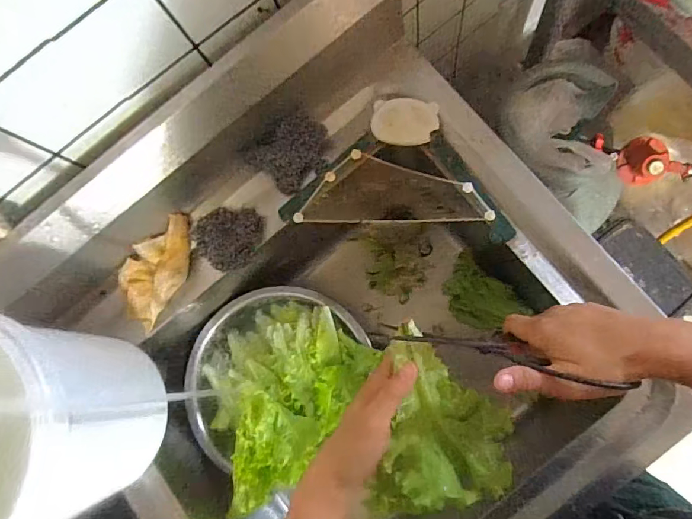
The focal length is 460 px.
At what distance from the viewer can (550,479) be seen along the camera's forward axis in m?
0.494

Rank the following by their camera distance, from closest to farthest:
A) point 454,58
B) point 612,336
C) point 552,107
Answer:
point 612,336, point 552,107, point 454,58

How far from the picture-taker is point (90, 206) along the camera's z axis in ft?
1.663

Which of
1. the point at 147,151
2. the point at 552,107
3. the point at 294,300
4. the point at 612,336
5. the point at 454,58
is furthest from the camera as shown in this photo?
the point at 454,58

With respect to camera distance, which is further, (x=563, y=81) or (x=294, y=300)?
(x=294, y=300)

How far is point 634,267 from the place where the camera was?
94.5cm

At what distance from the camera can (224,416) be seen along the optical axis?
693 mm

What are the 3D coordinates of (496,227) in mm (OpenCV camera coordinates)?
(182, -38, 536)

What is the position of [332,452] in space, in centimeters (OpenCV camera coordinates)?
(-1.0, 15.7, 37.0)

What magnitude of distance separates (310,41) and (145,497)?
1.850 ft

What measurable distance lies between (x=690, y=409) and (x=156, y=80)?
666 mm

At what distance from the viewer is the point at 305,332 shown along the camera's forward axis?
687 mm

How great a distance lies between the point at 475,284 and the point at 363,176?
0.818ft

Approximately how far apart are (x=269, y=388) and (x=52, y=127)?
41.3 cm

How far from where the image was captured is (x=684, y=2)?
347 mm

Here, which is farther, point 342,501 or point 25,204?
point 25,204

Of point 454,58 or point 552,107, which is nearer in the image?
point 552,107

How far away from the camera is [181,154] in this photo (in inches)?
20.29

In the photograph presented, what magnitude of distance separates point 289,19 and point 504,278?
452 millimetres

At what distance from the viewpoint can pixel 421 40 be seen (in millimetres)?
761

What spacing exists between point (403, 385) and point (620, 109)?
87.8 cm

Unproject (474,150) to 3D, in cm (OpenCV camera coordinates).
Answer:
(15.8, -13.3, 54.8)

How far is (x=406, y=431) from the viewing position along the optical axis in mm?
381
